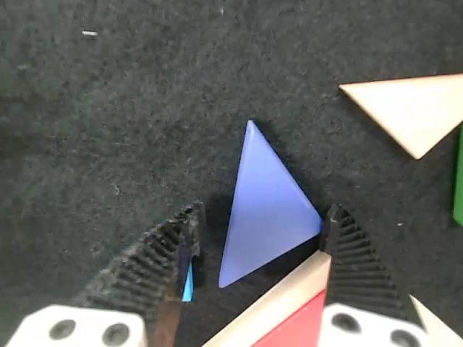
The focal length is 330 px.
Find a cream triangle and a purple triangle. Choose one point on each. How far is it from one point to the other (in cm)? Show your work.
Cream triangle: pixel (412, 109), depth ≈ 10.9 cm
Purple triangle: pixel (263, 196), depth ≈ 11.6 cm
Offset across the image ≈ 5.6 cm
Depth offset = 11.6 - 10.9 = 0.7 cm
Total distance = √(offset across the image² + depth offset²) = √(5.6² + 0.7²) = 5.6 cm
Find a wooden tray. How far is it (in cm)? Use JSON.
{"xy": [289, 301], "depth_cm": 13.6}
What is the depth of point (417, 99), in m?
0.11
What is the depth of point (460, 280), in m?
0.14
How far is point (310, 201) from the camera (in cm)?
12.7
